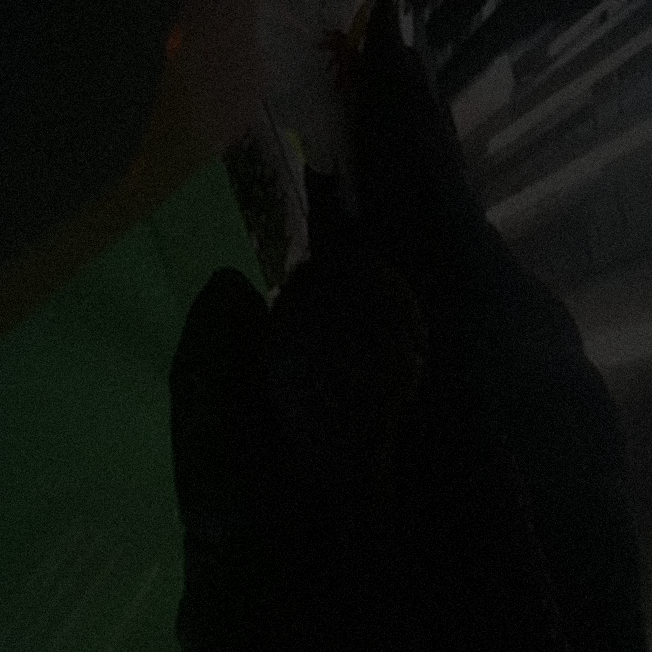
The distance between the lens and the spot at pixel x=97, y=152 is 25.9 cm.
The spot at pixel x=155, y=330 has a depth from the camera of 106.0 cm.
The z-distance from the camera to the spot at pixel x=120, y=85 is 22.9 cm.
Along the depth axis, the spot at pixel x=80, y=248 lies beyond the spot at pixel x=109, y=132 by 10.3 cm.
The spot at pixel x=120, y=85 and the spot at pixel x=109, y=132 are 3.7 cm apart.
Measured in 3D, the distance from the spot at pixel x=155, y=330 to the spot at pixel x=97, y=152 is 89.0 cm.
